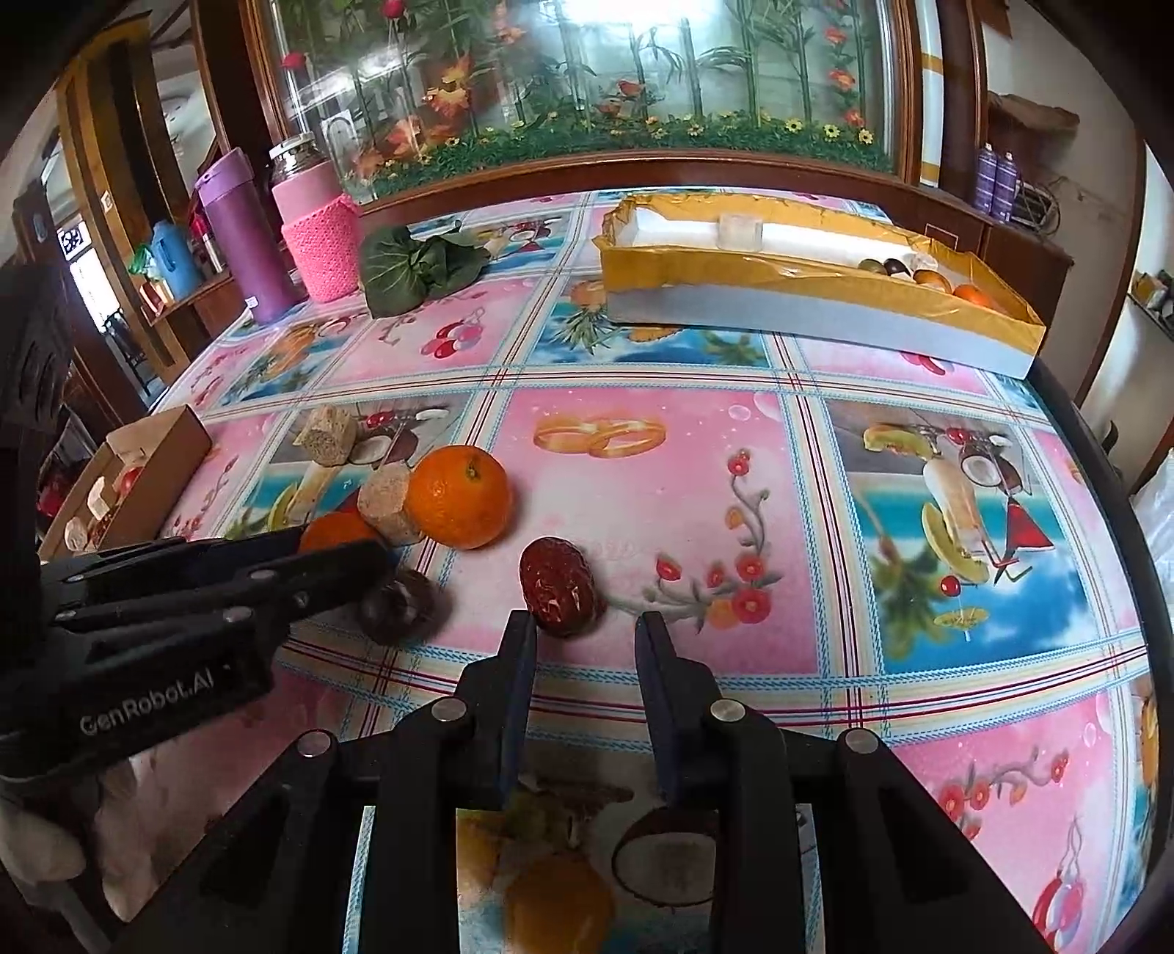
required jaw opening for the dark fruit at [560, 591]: 2.1 cm.
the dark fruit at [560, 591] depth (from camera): 12.6 cm.
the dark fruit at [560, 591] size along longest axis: 3.1 cm.
